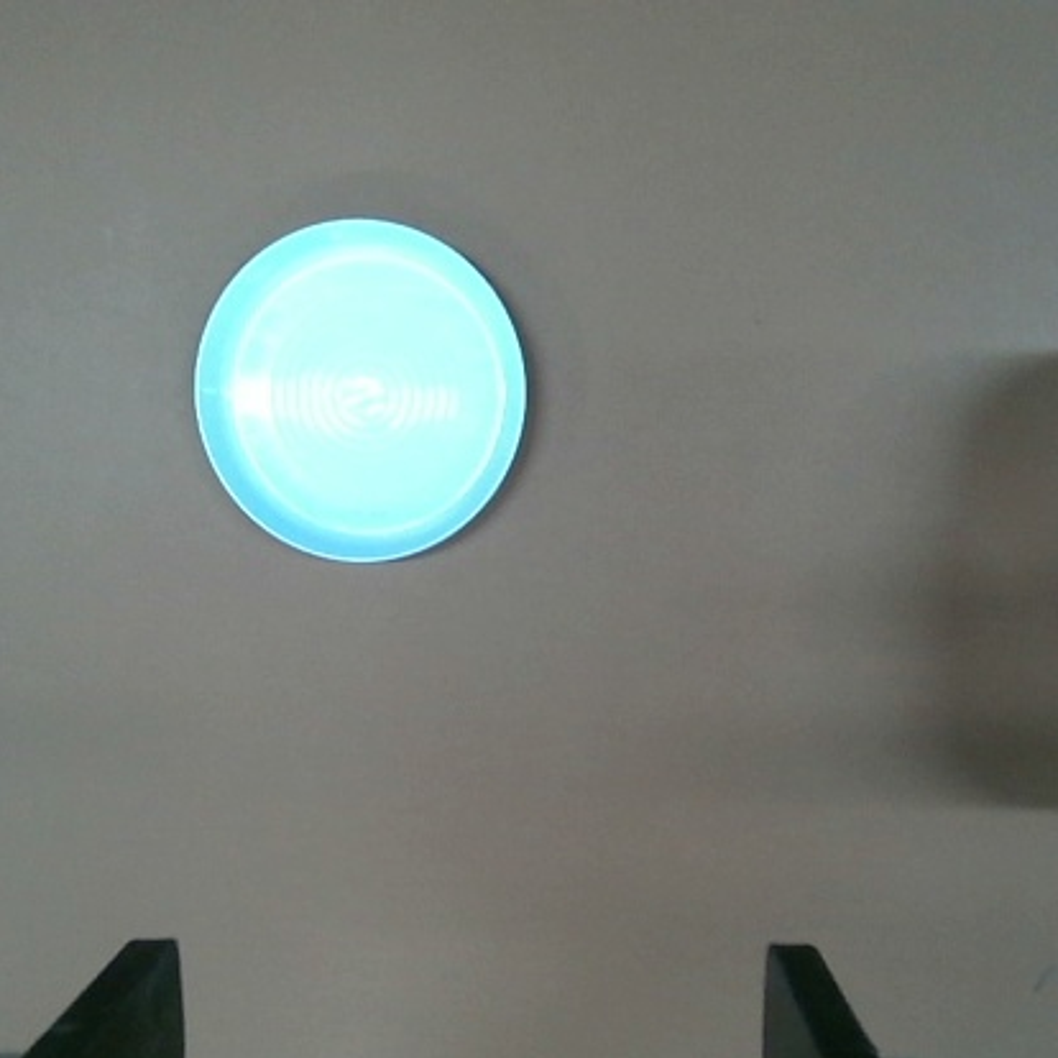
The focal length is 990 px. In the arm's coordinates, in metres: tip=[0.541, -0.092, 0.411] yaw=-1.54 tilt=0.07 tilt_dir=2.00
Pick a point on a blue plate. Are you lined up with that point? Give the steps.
Blue plate: at (359, 359)
Going straight down, the gripper lands at: (561, 649)
Error right in the picture ≈ -0.110 m
Error up in the picture ≈ 0.166 m
Picture right, in the arm's axes = (cos(yaw), sin(yaw)) = (cos(-1.54), sin(-1.54)) = (0.031, -1.000)
Picture up, in the arm's axes = (-sin(yaw), cos(yaw)) = (1.000, 0.031)
Move = error right * picture right + error up * picture up = -0.110 * (0.031, -1.000) + 0.166 * (1.000, 0.031) = (0.163, 0.115) m
Goal = tip + move = (0.541, -0.092) + (0.163, 0.115) = (0.704, 0.023) m
Length of the move = sqrt(0.163^2 + 0.115^2) = 0.199 m
Lined up (within 0.02 m)? 0.199 >= 0.02, so no
